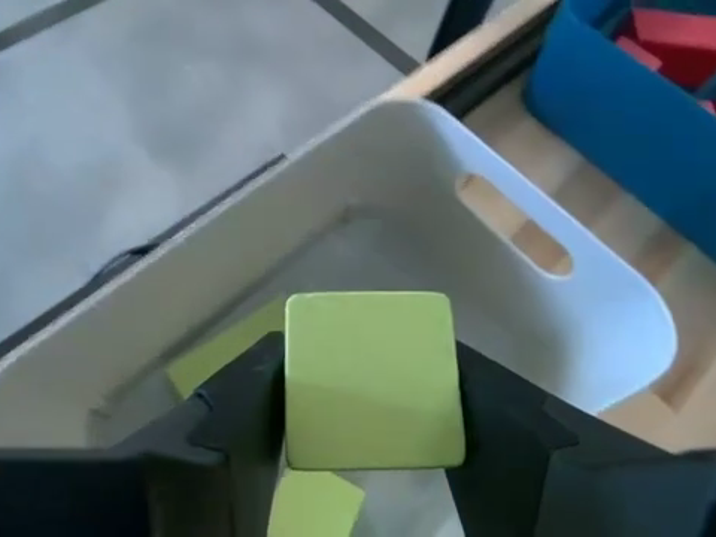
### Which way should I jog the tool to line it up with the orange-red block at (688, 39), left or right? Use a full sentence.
To reach the orange-red block at (688, 39), the hand has to go right.

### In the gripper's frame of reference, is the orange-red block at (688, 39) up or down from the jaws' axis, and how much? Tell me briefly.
The gripper should go 0.090m up.

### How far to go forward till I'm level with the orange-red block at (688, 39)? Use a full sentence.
The gripper's remaining advance to be level with the orange-red block at (688, 39) is 0.224m.

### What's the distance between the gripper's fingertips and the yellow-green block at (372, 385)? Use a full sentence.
The distance from the fingertips to the yellow-green block at (372, 385) is 0.026m.

